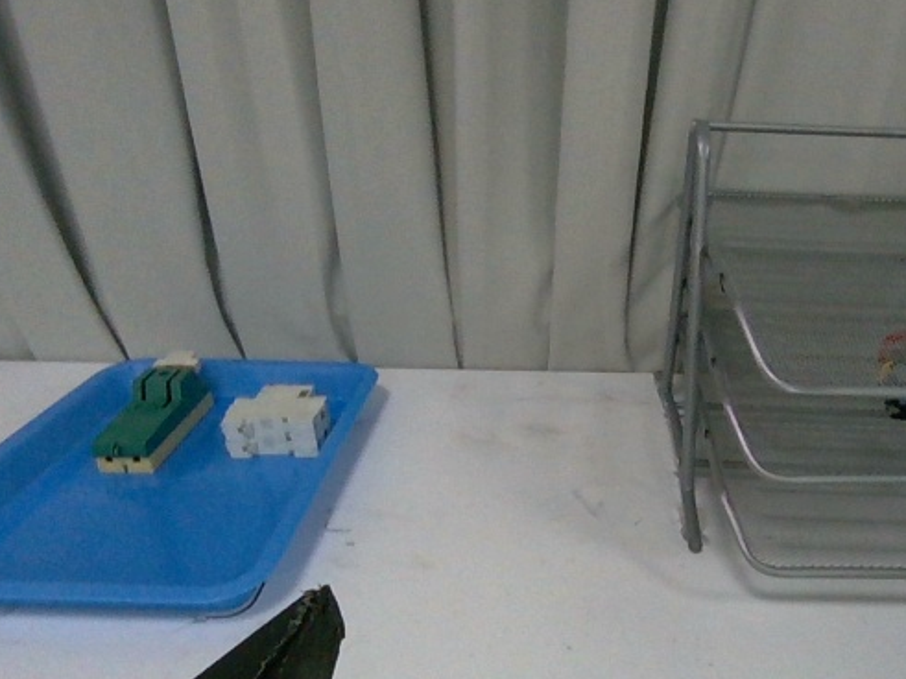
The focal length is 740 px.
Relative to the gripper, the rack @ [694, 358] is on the right.
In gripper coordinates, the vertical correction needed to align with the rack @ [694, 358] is 5.3 in down.
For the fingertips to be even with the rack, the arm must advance 15.5 in.
